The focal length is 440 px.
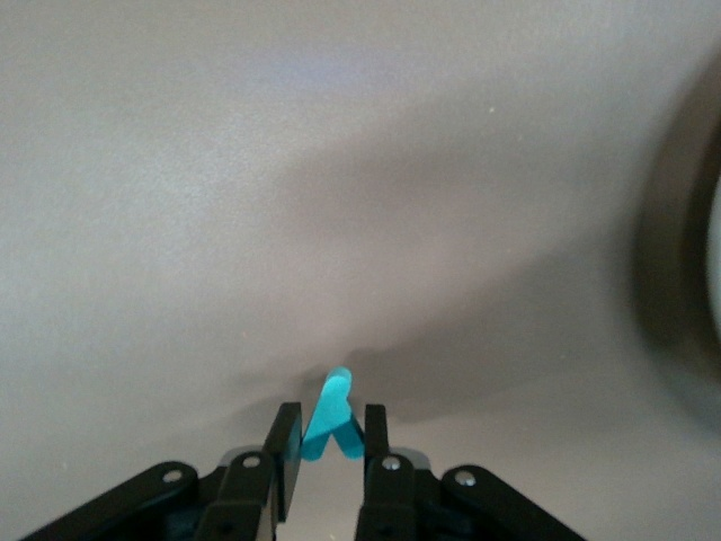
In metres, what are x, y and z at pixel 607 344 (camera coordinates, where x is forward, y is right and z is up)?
(0.170, 0.096, -0.028)

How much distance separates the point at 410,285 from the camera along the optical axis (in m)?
0.17

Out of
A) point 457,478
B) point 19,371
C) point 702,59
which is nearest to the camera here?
point 457,478

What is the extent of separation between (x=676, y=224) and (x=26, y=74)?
0.24 metres

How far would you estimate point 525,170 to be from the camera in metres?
0.16

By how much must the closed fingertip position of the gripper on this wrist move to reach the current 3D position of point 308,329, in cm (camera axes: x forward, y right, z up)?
(0.6, -1.1, 3.7)

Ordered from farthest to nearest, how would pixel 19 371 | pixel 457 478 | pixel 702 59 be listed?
pixel 19 371 > pixel 702 59 > pixel 457 478

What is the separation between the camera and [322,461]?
0.602ft

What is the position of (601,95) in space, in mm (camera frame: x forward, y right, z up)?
(150, 82, 61)

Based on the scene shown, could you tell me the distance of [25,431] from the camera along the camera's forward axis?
0.595 ft

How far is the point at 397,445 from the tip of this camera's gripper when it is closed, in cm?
3.3

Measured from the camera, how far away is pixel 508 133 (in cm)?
15.3

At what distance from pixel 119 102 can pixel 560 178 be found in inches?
6.24

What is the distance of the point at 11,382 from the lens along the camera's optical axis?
0.579ft

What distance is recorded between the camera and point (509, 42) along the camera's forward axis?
5.76 inches

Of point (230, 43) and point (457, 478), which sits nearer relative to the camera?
point (457, 478)

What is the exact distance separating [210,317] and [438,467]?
0.11m

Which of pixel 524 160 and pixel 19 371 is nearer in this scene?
pixel 524 160

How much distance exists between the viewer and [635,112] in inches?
5.93

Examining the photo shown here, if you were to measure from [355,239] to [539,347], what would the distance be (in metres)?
0.08

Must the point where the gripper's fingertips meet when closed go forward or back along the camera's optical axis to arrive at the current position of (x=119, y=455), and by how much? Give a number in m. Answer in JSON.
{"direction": "forward", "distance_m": 0.020}

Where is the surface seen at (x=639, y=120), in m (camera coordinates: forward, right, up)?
(0.151, 0.097, 0.053)

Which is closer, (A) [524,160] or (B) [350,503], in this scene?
(A) [524,160]

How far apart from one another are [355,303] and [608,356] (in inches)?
4.04

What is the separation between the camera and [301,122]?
6.01 inches

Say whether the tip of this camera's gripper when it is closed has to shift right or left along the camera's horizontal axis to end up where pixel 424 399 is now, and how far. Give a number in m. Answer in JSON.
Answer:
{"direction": "right", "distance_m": 0.035}

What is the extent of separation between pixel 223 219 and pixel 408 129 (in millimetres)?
74
